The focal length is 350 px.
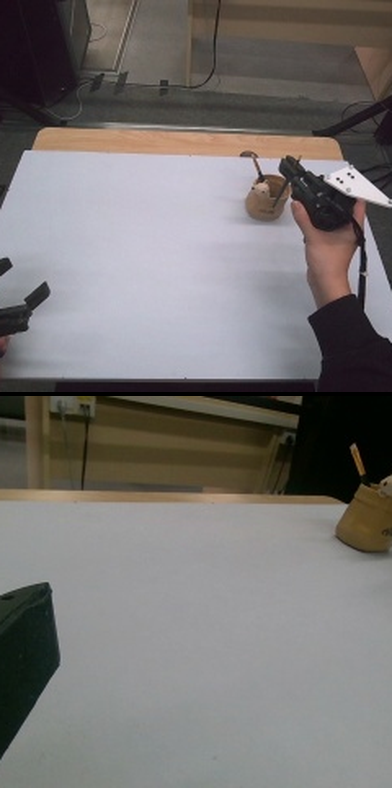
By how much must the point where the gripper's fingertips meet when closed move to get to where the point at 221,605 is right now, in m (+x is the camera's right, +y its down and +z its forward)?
(0.011, 0.005, 0.183)

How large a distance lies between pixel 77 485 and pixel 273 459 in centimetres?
104.8

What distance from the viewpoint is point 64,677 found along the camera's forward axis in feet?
0.66

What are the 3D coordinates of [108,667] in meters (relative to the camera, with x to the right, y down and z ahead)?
(-0.053, 0.046, 0.214)

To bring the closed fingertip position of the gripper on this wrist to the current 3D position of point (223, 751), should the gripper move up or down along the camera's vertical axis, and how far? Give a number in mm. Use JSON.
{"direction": "down", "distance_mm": 76}

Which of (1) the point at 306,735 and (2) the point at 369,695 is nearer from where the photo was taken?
(1) the point at 306,735

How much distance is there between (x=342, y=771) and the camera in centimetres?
18.5

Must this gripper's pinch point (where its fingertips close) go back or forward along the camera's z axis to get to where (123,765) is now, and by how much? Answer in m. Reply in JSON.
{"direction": "forward", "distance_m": 0.052}

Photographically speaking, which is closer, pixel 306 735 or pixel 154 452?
pixel 306 735

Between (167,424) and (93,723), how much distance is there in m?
1.65

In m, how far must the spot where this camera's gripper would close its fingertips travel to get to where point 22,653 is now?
0.06

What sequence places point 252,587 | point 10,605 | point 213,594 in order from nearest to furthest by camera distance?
1. point 10,605
2. point 213,594
3. point 252,587

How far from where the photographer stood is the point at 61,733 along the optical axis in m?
0.17

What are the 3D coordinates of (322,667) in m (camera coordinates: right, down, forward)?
(0.091, 0.054, 0.254)

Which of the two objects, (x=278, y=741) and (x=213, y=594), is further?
(x=213, y=594)

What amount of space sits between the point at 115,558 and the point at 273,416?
1.75 meters

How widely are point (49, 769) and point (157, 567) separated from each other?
20.2cm

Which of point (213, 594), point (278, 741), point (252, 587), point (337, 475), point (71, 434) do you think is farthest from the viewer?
point (71, 434)

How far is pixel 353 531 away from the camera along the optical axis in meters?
0.47

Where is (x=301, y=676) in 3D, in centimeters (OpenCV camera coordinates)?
(7.2, 5.7, 24.1)

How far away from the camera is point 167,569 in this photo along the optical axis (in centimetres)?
32.6

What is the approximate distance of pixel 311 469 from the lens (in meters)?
1.46

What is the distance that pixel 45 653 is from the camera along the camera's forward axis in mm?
84

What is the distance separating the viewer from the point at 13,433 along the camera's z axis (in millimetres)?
3327

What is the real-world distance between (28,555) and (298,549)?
303 mm

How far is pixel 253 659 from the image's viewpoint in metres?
0.25

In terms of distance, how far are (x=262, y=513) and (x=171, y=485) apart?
52.58 inches
